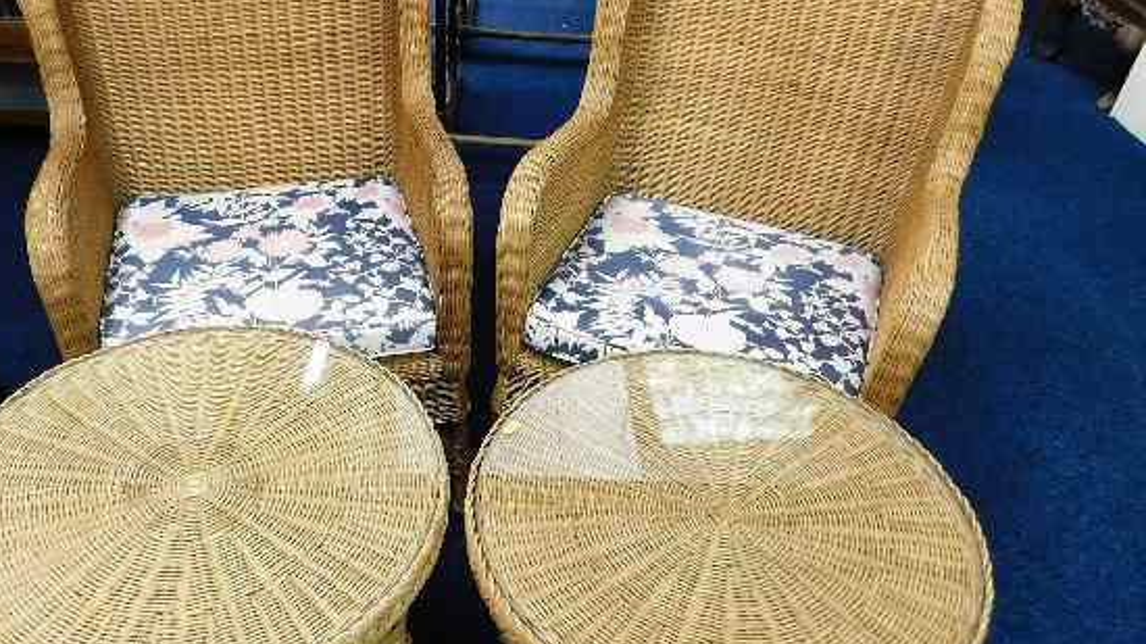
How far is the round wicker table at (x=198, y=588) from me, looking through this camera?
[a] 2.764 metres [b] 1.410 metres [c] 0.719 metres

b

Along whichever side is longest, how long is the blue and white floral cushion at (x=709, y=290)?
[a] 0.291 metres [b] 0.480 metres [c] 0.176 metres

b

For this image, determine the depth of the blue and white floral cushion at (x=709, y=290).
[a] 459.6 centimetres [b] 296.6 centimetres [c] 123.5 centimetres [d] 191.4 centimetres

d

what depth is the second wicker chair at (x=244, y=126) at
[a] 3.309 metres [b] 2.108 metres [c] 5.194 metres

b

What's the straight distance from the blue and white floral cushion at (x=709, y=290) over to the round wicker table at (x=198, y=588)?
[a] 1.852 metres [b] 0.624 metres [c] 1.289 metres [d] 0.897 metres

d

